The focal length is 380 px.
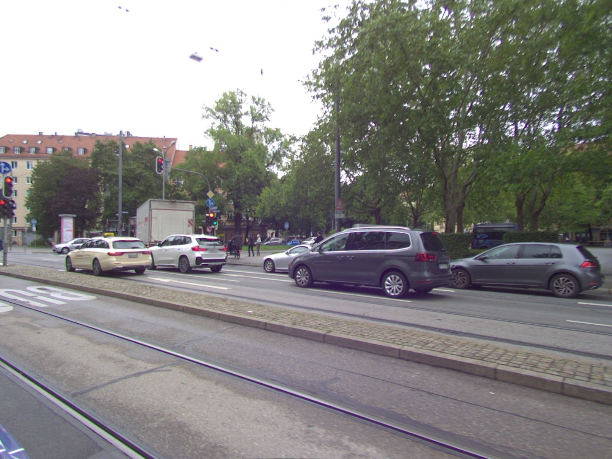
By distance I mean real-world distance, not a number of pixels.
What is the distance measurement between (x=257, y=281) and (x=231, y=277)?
1.55 metres

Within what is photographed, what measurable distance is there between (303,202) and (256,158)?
71.4 feet

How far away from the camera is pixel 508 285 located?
11070 mm

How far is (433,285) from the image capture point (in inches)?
352

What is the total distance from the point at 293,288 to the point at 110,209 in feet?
173

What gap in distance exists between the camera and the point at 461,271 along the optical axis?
1186 cm

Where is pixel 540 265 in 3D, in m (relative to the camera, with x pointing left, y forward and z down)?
(-6.27, 10.56, 0.93)

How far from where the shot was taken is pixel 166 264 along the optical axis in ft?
52.9

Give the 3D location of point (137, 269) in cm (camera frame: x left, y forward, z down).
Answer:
(635, 1404, 145)

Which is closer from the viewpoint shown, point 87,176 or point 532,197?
point 532,197

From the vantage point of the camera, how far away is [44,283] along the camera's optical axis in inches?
461

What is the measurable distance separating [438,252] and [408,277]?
2.88ft

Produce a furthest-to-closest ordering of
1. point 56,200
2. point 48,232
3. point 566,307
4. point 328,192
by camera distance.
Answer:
1. point 48,232
2. point 56,200
3. point 328,192
4. point 566,307

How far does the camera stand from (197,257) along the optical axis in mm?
15017

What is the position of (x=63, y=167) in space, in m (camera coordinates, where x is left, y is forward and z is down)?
(34.37, 52.50, -8.51)

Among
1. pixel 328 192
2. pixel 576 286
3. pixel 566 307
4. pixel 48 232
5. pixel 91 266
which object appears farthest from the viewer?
pixel 48 232

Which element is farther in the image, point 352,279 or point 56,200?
point 56,200

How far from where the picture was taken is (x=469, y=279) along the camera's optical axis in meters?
11.7

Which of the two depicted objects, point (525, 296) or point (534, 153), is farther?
point (534, 153)

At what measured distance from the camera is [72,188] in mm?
49556

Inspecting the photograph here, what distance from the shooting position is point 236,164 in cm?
5969

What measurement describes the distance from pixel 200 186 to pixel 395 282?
168ft

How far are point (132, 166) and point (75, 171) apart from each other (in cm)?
781
